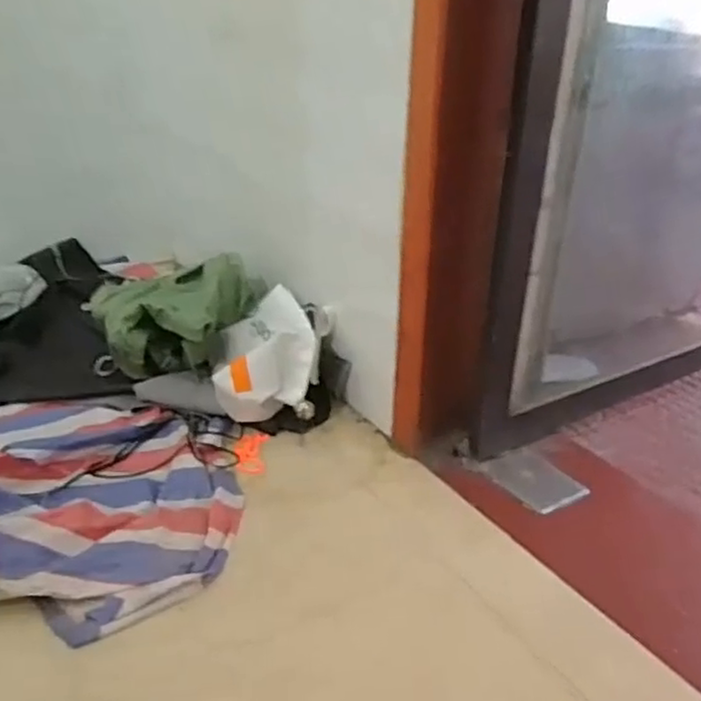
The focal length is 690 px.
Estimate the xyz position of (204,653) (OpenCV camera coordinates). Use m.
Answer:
(-0.236, 0.490, 1.070)

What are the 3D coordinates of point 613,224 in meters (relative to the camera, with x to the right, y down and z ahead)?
(0.649, -0.303, 1.759)

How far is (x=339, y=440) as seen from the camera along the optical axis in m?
1.483

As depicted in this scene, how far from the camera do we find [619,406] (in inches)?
68.05

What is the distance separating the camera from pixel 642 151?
1.764 meters

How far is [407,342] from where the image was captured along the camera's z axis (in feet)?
4.449

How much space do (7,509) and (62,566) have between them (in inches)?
8.36

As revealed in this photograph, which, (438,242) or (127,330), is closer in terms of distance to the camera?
(438,242)

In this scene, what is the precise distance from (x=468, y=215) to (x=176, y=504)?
0.738 m

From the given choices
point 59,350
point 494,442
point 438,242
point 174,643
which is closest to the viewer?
point 174,643

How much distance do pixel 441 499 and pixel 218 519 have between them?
41.6 cm

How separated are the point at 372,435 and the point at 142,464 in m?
0.488

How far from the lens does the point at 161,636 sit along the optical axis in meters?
1.064

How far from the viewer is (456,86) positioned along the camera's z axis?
113.8 cm

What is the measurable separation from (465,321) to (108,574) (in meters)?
0.772

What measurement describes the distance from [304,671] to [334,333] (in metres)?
0.835

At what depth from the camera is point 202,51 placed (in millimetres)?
1498

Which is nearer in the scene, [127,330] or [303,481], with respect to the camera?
[303,481]

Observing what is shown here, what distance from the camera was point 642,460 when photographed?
1534mm

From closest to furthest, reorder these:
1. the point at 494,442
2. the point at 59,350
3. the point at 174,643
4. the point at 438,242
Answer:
1. the point at 174,643
2. the point at 438,242
3. the point at 494,442
4. the point at 59,350

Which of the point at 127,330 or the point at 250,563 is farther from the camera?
the point at 127,330

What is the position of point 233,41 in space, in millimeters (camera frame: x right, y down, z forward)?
(-235, -611, 1459)

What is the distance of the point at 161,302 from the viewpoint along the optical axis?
150.2 centimetres
